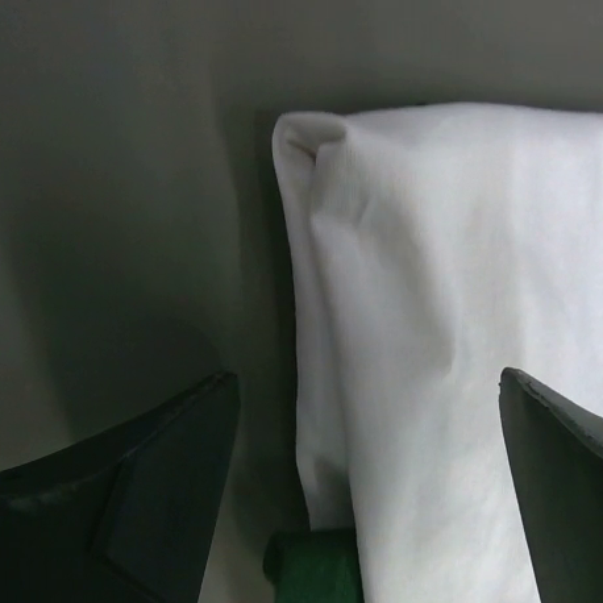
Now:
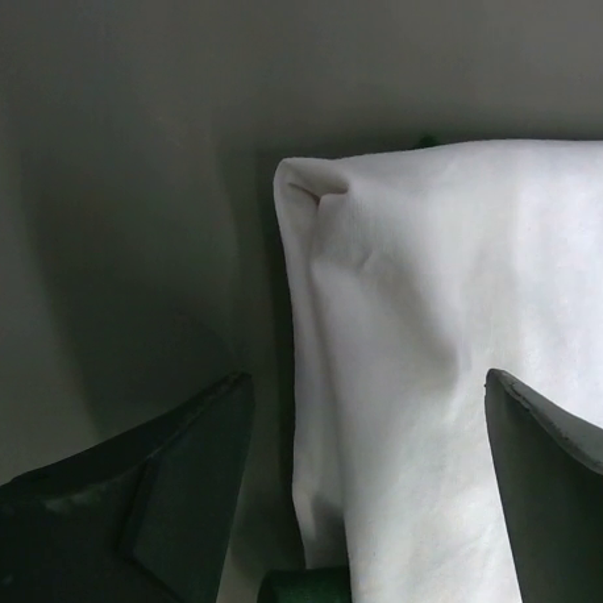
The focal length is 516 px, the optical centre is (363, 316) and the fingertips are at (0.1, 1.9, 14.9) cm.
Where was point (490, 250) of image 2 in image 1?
[485, 209]
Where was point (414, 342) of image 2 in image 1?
[411, 297]
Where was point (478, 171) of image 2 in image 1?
[471, 132]
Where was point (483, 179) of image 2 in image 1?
[477, 141]
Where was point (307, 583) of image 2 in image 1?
[312, 543]
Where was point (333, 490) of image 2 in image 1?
[336, 450]
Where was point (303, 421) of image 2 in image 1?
[304, 380]
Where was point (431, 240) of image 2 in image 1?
[427, 192]
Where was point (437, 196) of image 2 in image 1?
[432, 154]
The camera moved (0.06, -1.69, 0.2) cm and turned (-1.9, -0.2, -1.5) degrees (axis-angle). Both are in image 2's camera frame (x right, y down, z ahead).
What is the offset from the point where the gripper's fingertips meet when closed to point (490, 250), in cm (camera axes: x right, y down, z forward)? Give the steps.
In image 1: (485, 209)
Lens distortion: small
With the camera's turn undone = (485, 209) rotated by (1.9, 0.2, 1.5) degrees = (491, 194)
Parallax in y = 194 - 250 = -56 px
Pixels from centre = 194 - 316 = -122 px
Depth = (focal length * move down - pixels from centre * move ahead) / parallax = (516 * (-1.69) - (-122) * 0.2) / (-56) = (-872.04 - (-24.4)) / (-56) = -847.64 / (-56) = 15.1 cm
Right of the camera = (x - centre x) * depth / focal length = (490 - 363) * 15.1 / 516 = 3.7 cm
Down from the camera = (y - centre y) * depth / focal length = (250 - 316) * 15.1 / 516 = -1.9 cm
Offset = (right, down, depth) - fingertips = (3.7, -1.9, 15.1) - (0.1, 1.9, 14.9) = (3.6, -3.8, 0.2) cm
Between the fingers? no
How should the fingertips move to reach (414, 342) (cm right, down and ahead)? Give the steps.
In image 1: (411, 297)
Lens distortion: small
With the camera's turn undone = (411, 297) rotated by (1.9, 0.2, 1.5) degrees = (414, 281)
Parallax in y = 281 - 342 = -61 px
Pixels from centre = 281 - 316 = -35 px
Depth = (focal length * move down - pixels from centre * move ahead) / parallax = (516 * (-1.69) - (-35) * 0.2) / (-61) = (-872.04 - (-7)) / (-61) = -865.04 / (-61) = 14.2 cm
Right of the camera = (x - centre x) * depth / focal length = (414 - 363) * 14.2 / 516 = 1.4 cm
Down from the camera = (y - centre y) * depth / focal length = (342 - 316) * 14.2 / 516 = 0.7 cm
Offset = (right, down, depth) - fingertips = (1.4, 0.7, 14.2) - (0.1, 1.9, 14.9) = (1.3, -1.2, -0.7) cm
Between the fingers? maybe
